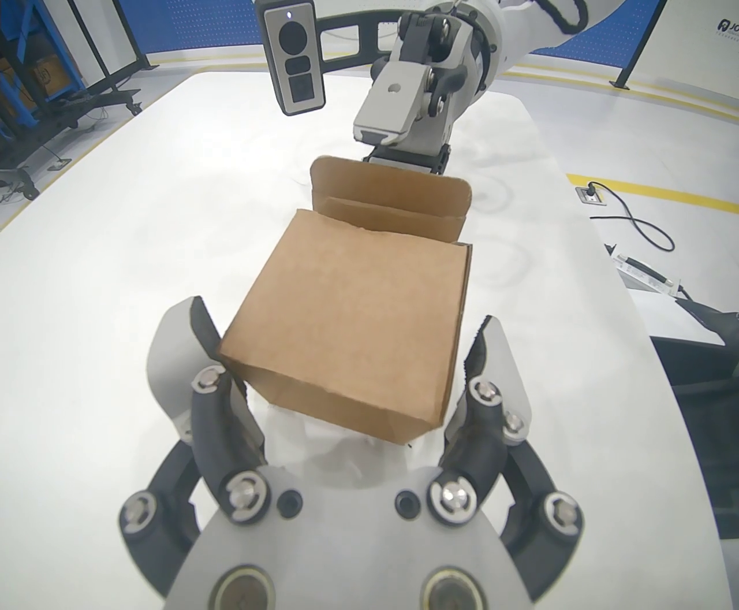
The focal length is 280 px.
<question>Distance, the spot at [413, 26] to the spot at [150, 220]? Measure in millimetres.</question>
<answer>Roughly 263 mm</answer>
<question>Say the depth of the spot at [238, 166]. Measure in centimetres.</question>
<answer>Roughly 30.7 cm</answer>
